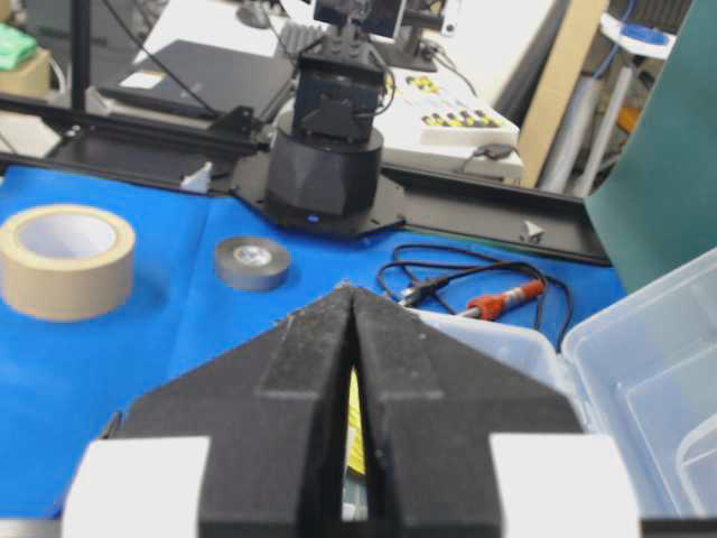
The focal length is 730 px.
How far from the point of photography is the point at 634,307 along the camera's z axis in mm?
484

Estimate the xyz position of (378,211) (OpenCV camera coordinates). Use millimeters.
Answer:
(26, -74, 786)

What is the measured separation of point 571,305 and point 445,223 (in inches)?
7.43

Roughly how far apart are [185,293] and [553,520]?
1.890 ft

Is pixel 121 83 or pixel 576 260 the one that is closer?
pixel 576 260

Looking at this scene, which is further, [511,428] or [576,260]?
[576,260]

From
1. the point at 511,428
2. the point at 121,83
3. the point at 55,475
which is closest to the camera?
the point at 511,428

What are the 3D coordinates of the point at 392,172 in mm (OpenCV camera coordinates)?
(48, -133, 899)

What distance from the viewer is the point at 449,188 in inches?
35.13

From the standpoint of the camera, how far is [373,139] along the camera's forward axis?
76.4 cm

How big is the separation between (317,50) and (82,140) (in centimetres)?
35.6

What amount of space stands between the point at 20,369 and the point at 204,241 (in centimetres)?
22.8

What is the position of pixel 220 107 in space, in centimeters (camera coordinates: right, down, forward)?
(-19.4, -25.1, 105.8)

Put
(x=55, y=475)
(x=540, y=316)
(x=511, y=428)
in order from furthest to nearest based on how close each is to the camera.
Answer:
(x=540, y=316) > (x=55, y=475) > (x=511, y=428)

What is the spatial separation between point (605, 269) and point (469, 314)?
20.0 centimetres

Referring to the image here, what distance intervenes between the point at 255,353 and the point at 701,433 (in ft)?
1.147

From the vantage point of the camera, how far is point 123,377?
0.531 metres

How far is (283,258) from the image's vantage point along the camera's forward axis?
2.188 ft

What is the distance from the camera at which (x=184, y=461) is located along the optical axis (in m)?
0.082

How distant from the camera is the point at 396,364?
108 mm

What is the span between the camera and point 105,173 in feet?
2.625

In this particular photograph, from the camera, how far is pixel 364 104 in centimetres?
71.4

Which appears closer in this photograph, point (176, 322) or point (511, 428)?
point (511, 428)
